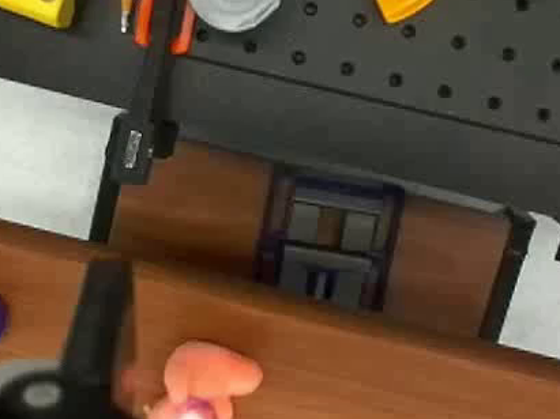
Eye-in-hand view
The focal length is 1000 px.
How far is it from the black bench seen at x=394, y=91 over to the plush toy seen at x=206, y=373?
17.2cm.
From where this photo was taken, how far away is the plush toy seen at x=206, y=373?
49.9cm.
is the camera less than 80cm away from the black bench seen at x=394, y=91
Yes.
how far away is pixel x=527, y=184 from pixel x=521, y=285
82.9cm.
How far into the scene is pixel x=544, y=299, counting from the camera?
133.5cm.
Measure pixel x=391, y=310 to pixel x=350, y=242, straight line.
11.6cm.
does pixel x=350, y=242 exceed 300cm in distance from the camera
No.
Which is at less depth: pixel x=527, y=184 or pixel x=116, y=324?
Pixel x=116, y=324.
